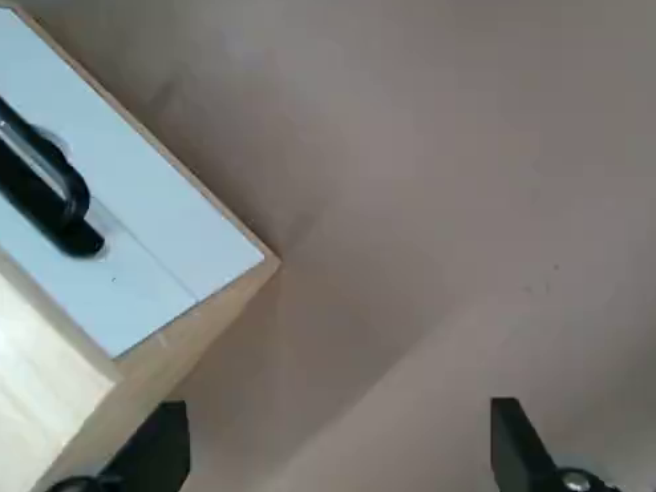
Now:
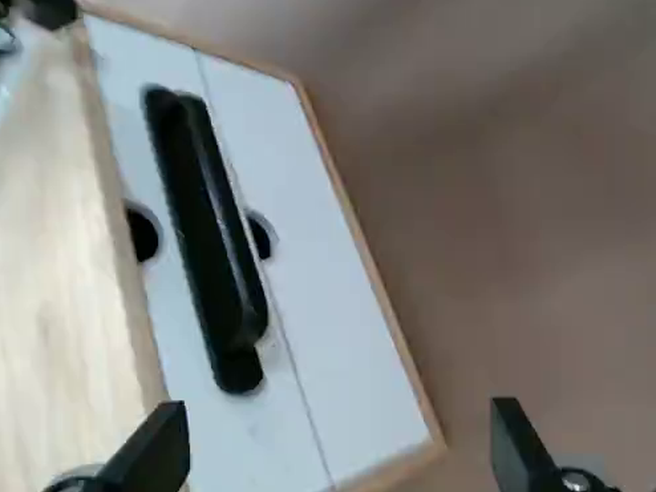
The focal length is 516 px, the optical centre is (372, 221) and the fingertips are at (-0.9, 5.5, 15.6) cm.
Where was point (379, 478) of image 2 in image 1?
[234, 289]
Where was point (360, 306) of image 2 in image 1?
[164, 178]
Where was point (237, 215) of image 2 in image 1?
[20, 119]
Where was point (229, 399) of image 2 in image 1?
[78, 261]
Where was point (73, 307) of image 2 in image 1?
out of view
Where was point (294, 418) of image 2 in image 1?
[142, 263]
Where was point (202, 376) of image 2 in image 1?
[47, 251]
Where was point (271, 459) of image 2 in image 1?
[137, 292]
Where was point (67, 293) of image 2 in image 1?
out of view
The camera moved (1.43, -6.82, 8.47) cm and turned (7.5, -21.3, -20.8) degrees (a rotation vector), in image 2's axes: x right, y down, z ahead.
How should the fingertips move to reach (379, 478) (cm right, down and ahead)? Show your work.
Match in image 1: (234, 289)
Lens distortion: small
Without the rotation = (234, 289) rotated by (-7.5, 21.3, 20.8) degrees = (397, 336)
Disparity in y = 336 − 478 = -142 px
Pixels from centre = 336 − 221 = 115 px
Depth = (focal length × move down − pixels from centre × move ahead) / disparity = (516 × (-6.82) − 115 × 8.47) / (-142) = (-3519.12 − 974.05) / (-142) = -4493.17 / (-142) = 31.6 cm
Right of the camera = (x − centre x) × depth / focal length = (379 − 372) × 31.6 / 516 = 0.4 cm
Down from the camera = (y − centre y) × depth / focal length = (478 − 221) × 31.6 / 516 = 15.7 cm
Offset = (right, down, depth) − fingertips = (0.4, 15.7, 31.6) − (-0.9, 5.5, 15.6) = (1.3, 10.2, 16.0) cm
Between the fingers? no
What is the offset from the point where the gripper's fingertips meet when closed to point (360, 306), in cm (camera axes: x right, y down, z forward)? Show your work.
Match in image 1: (164, 178)
Lens distortion: small
Without the rotation = (164, 178) rotated by (-7.5, 21.3, 20.8) degrees = (378, 213)
Disparity in y = 213 − 306 = -93 px
Pixels from centre = 213 − 221 = -8 px
Depth = (focal length × move down − pixels from centre × move ahead) / disparity = (516 × (-6.82) − (-8) × 8.47) / (-93) = (-3519.12 − (-67.76)) / (-93) = -3451.36 / (-93) = 37.1 cm
Right of the camera = (x − centre x) × depth / focal length = (360 − 372) × 37.1 / 516 = -0.9 cm
Down from the camera = (y − centre y) × depth / focal length = (306 − 221) × 37.1 / 516 = 6.1 cm
Offset = (right, down, depth) − fingertips = (-0.9, 6.1, 37.1) − (-0.9, 5.5, 15.6) = (0.0, 0.6, 21.5) cm
Between the fingers? no
